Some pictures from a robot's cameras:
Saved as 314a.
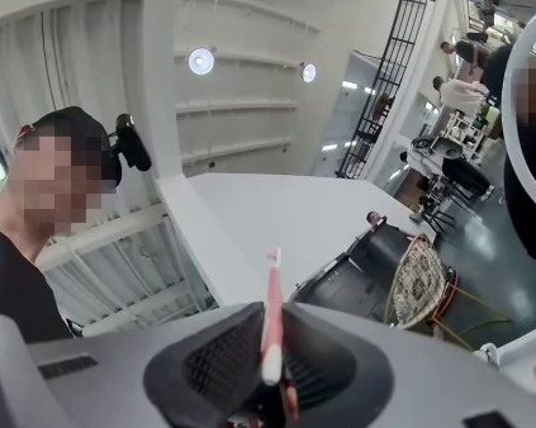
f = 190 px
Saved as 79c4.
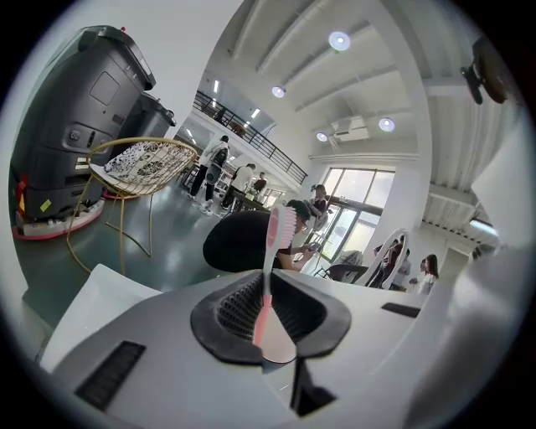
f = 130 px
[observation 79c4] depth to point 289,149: 6.31m
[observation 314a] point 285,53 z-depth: 4.77m
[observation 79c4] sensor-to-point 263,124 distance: 6.21m
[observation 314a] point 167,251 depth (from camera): 2.40m
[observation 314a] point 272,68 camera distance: 5.08m
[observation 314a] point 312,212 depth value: 2.72m
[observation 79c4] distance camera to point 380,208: 3.73m
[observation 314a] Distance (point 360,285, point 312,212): 1.64m
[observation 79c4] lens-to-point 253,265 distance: 0.70m
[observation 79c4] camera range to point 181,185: 3.07m
